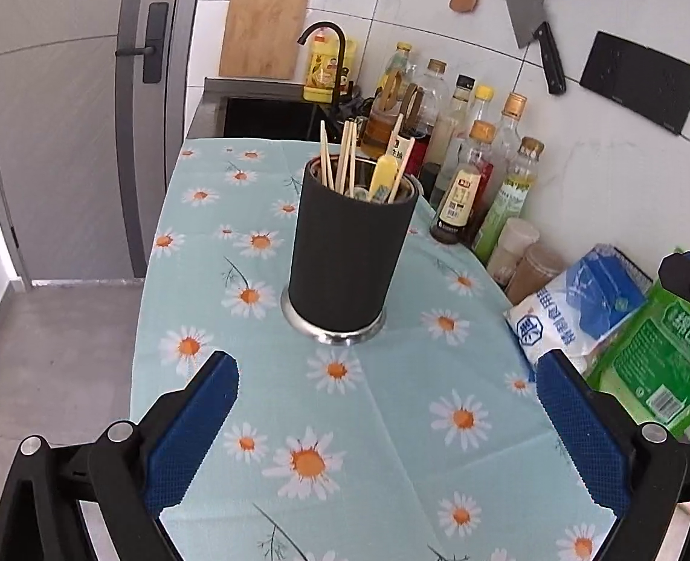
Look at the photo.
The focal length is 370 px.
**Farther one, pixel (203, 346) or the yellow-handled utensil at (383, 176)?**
pixel (203, 346)

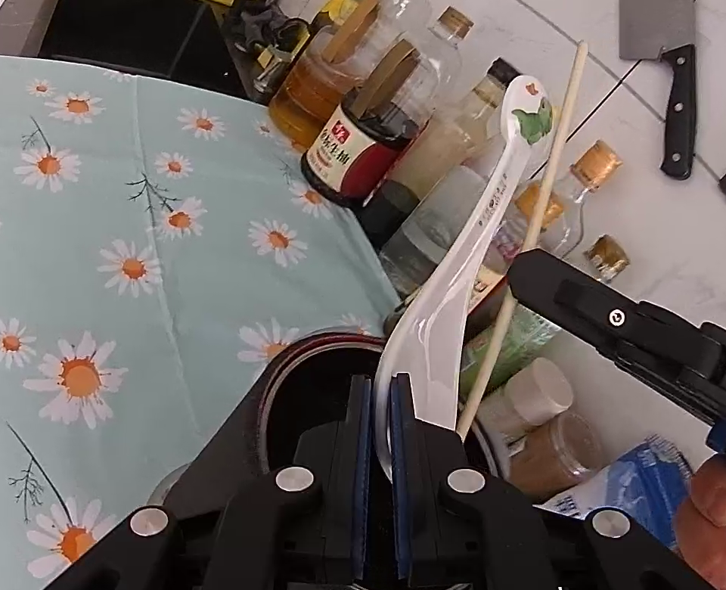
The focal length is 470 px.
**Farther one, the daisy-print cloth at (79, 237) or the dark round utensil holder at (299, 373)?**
daisy-print cloth

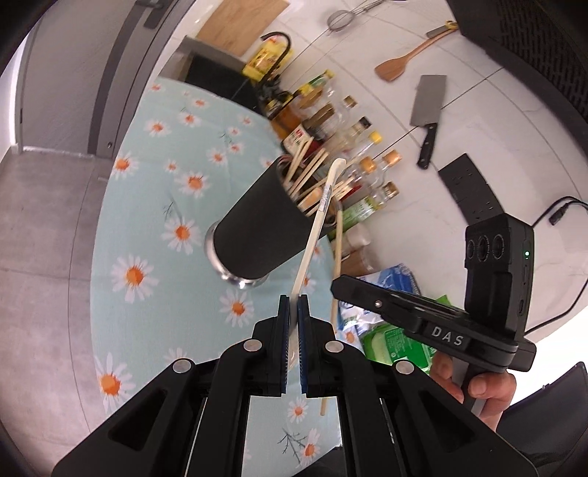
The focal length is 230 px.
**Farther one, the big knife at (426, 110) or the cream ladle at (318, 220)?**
big knife

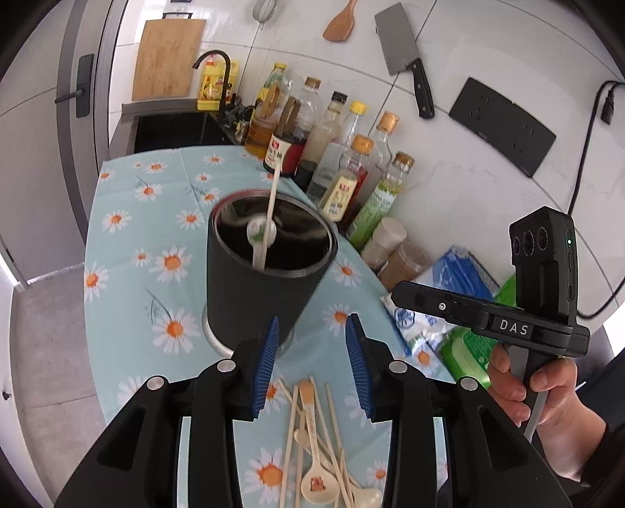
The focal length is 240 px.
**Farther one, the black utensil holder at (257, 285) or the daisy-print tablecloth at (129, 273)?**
daisy-print tablecloth

